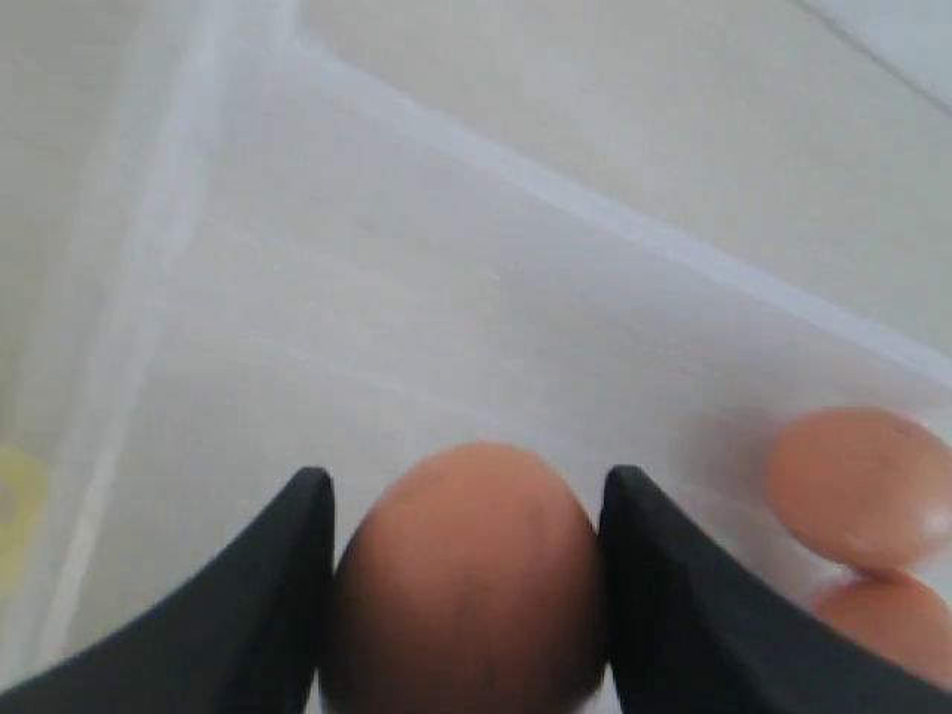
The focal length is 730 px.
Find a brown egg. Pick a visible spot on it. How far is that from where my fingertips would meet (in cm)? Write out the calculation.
Where the fingertips would meet: pixel (470, 521), depth ≈ 12.0 cm
Brown egg: pixel (467, 609), depth ≈ 9.4 cm
Ahead = object depth - fingertip depth = 9.4 - 12.0 = -2.6 cm
Right of the fingertips ≈ 0.0 cm
Down from the fingertips ≈ 0.4 cm
Straight-line distance = sqrt(ahead^2 + right^2 + down^2) = sqrt((-2.6)^2 + 0.0^2 + 0.4^2) = 2.6 cm
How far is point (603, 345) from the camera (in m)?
0.225
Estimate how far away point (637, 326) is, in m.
0.230
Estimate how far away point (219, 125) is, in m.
0.192
